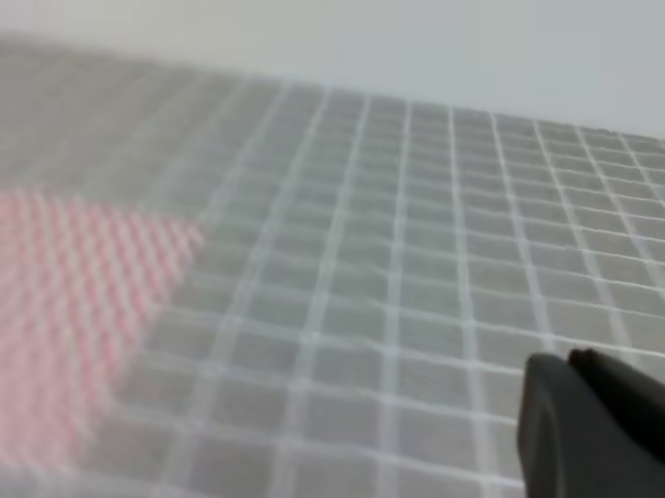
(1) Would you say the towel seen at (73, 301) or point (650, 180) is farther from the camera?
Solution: Point (650, 180) lies farther out.
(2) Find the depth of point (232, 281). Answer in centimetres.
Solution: Depth: 40.9 cm.
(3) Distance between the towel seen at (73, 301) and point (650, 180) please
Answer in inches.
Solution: That's roughly 21.6 in.
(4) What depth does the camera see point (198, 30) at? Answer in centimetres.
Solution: It's about 74.7 cm away.
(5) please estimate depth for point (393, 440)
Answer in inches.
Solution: The camera is 12.3 in from point (393, 440).
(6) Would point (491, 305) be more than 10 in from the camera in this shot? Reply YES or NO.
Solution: YES
